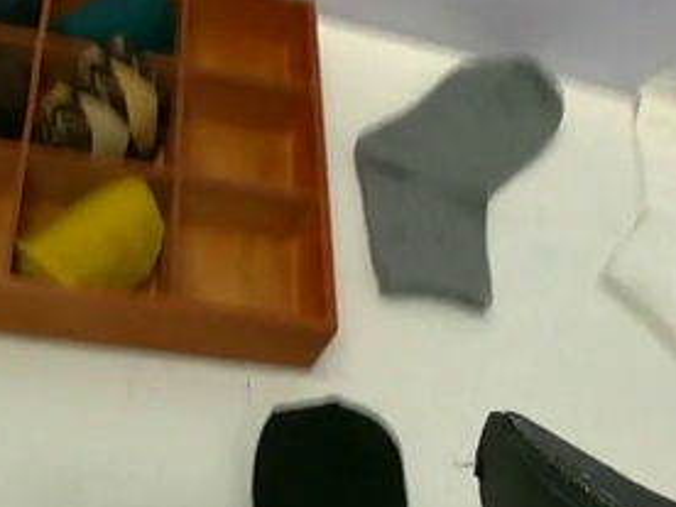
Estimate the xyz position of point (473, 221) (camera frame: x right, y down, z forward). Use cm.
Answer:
(8.8, -2.0, 64.9)

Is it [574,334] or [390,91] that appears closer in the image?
[574,334]

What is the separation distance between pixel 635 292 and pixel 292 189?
26.0 centimetres

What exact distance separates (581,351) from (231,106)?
0.894 feet

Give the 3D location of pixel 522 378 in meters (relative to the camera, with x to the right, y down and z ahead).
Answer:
(0.112, 0.077, 0.598)

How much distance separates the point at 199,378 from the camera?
0.519 metres

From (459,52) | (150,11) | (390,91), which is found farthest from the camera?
(459,52)

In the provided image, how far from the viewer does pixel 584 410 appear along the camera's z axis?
601mm

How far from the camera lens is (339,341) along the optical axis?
1.854 ft

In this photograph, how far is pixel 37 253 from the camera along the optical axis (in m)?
0.475

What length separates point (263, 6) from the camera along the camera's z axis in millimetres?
655

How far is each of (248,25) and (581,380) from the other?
323 mm

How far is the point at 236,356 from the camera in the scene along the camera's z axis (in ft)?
1.722

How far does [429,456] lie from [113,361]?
0.607 ft

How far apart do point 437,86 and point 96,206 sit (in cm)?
30.3

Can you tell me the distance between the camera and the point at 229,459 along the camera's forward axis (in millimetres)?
499

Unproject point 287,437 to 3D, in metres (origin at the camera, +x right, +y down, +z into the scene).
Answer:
(-0.027, 0.098, 0.507)

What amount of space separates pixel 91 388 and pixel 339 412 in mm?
134

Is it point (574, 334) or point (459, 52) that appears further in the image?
point (459, 52)

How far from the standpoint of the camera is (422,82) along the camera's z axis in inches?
28.28

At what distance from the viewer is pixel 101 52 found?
0.551m

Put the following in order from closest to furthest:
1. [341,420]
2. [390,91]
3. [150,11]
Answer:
[341,420] < [150,11] < [390,91]
